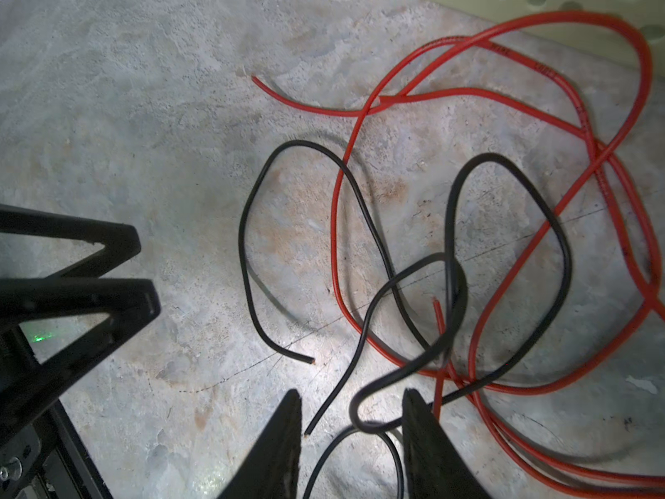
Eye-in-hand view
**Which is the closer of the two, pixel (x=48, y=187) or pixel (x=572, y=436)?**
Pixel (x=572, y=436).

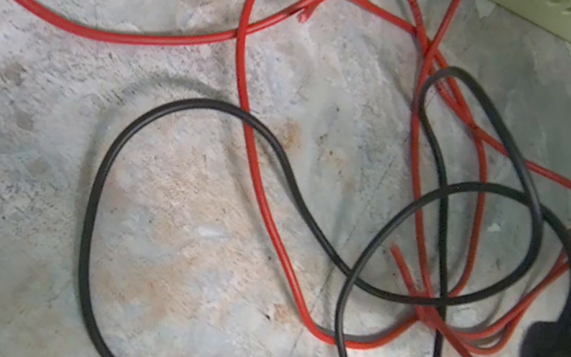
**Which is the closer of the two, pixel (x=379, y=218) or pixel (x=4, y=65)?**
Pixel (x=4, y=65).

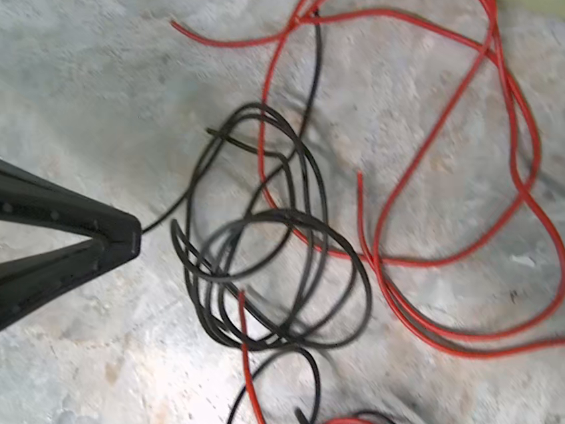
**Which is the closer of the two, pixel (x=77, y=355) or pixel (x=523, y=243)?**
Pixel (x=523, y=243).

